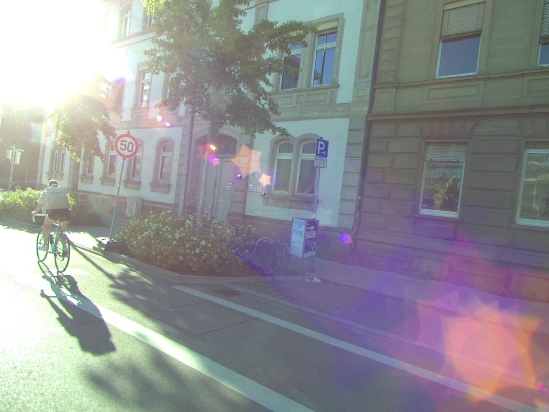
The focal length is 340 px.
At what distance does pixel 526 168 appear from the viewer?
7.94 meters

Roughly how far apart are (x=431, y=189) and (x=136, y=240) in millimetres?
7724

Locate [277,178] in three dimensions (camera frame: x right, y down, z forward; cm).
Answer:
(12, -95, 1240)

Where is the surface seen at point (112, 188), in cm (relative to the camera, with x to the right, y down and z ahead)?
(-879, -90, 1883)

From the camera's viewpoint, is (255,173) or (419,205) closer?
(419,205)

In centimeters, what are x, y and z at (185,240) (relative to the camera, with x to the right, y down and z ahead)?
(-192, 71, 738)

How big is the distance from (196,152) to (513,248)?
12211 mm

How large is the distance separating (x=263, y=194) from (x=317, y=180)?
7.65 ft

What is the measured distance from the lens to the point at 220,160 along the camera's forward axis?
14.7 m

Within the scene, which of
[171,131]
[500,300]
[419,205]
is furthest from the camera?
[171,131]

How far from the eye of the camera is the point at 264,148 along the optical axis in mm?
12726

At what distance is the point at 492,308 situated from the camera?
21.1 ft

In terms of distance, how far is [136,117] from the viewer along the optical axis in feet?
58.6

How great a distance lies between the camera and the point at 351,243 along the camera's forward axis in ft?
33.3

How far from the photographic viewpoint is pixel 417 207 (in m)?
9.23

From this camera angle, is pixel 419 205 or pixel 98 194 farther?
pixel 98 194

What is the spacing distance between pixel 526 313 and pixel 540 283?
164cm

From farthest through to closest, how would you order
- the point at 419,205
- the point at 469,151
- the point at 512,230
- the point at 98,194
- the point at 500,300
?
the point at 98,194 → the point at 419,205 → the point at 469,151 → the point at 512,230 → the point at 500,300

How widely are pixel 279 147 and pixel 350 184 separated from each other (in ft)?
11.0

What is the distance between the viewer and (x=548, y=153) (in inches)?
305

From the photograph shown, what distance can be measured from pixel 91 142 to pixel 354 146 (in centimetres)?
1013

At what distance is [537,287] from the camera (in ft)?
24.5

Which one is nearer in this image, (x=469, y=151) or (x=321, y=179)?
(x=469, y=151)
